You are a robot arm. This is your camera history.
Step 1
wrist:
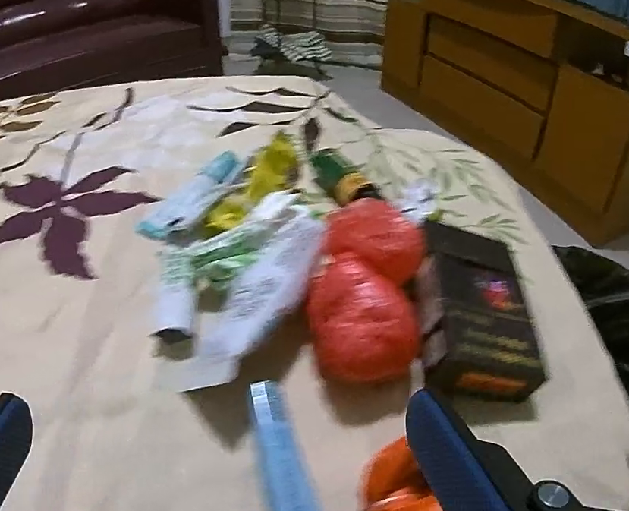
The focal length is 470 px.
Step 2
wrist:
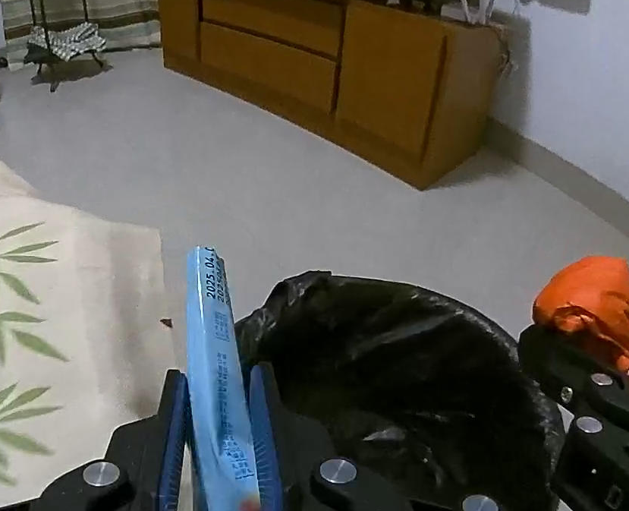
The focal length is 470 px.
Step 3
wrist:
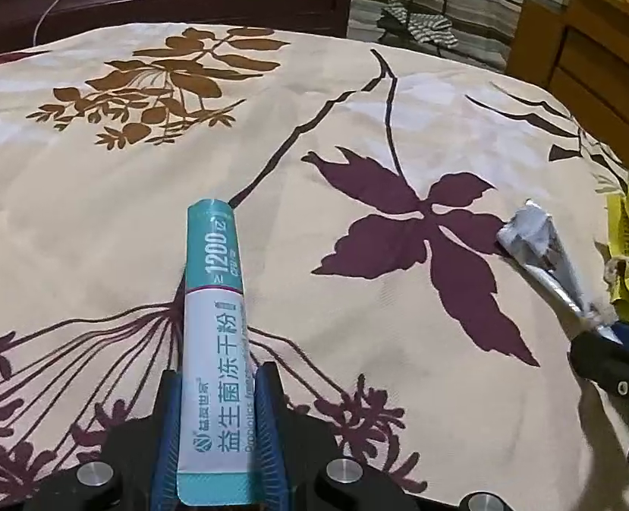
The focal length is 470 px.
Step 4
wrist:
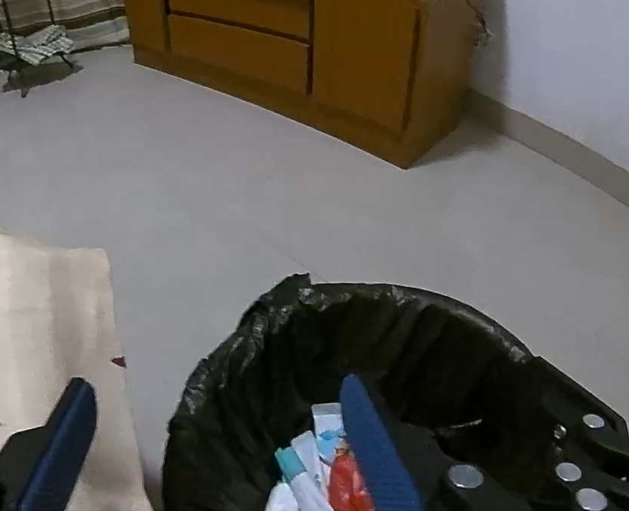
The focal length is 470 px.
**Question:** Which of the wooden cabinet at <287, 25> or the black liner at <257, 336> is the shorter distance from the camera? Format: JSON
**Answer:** {"estimate": "black liner"}

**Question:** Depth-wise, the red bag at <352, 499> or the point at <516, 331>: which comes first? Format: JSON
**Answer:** {"estimate": "red bag at <352, 499>"}

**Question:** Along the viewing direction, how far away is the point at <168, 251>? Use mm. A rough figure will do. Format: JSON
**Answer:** {"estimate_mm": 1048}

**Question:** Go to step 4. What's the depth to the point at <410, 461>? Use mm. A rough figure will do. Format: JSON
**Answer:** {"estimate_mm": 84}

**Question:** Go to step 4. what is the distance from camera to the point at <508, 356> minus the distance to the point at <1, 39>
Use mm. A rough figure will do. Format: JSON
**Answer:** {"estimate_mm": -1364}

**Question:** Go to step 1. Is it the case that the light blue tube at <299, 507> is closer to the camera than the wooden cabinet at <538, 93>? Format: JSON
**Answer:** {"estimate": true}

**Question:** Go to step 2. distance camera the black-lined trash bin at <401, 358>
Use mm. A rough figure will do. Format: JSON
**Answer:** {"estimate_mm": 363}

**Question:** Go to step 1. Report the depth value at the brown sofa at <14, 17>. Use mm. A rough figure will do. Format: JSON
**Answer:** {"estimate_mm": 1662}

